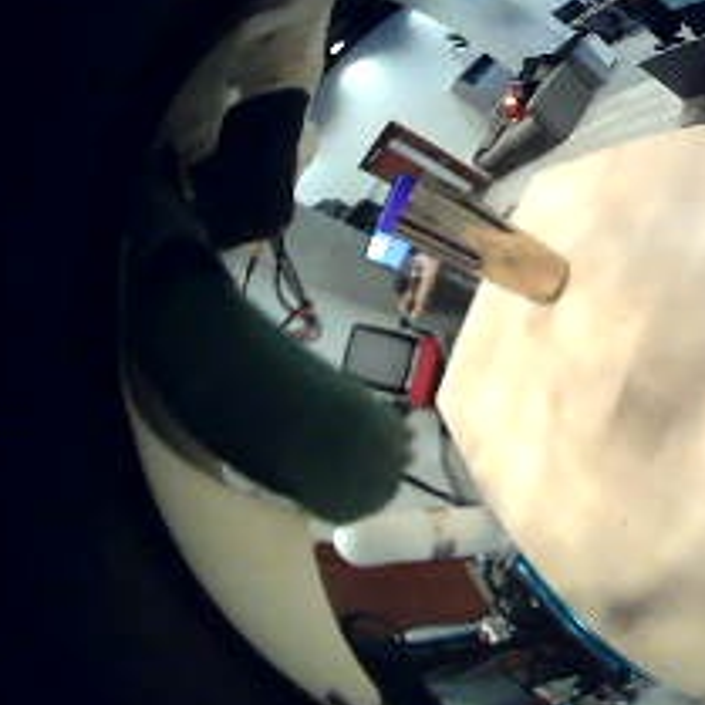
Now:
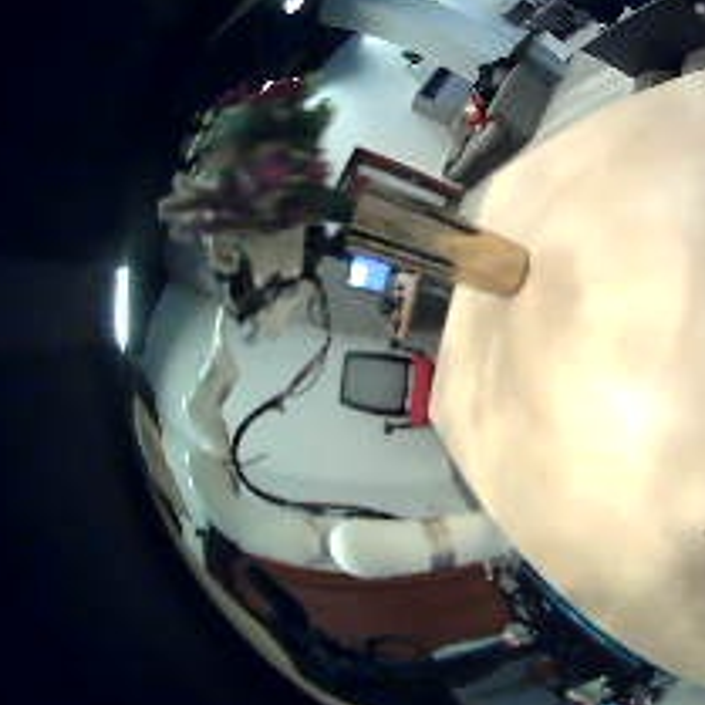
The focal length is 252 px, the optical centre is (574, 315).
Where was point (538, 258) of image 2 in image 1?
[576, 270]
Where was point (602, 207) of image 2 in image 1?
[647, 235]
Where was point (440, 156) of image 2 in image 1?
[472, 142]
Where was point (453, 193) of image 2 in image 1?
[480, 181]
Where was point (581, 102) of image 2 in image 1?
[623, 110]
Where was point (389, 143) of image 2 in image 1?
[423, 121]
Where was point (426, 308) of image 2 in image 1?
[441, 293]
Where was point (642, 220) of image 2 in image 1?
[686, 257]
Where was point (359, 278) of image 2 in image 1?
[377, 252]
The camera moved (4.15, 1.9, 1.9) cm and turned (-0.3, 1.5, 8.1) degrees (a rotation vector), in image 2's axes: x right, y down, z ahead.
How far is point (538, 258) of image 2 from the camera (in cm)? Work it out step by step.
In image 1: (576, 270)
Lens distortion: small
Without the rotation = (576, 270) rotated by (0.3, -1.5, -8.1) degrees = (563, 269)
Shift in x = 563 - 538 = 25 px
Pixels from centre = 563 - 574 = -11 px
Depth = (focal length × move right - pixels from centre × move ahead) / shift = (252 × 4.15 - (-11) × 1.9) / 25 = (1045.8 - (-20.9)) / 25 = 1066.7 / 25 = 42.7 cm
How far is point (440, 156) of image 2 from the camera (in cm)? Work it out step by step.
In image 1: (472, 142)
Lens distortion: too large to triangulate
Estimated depth ≈ 325.3 cm
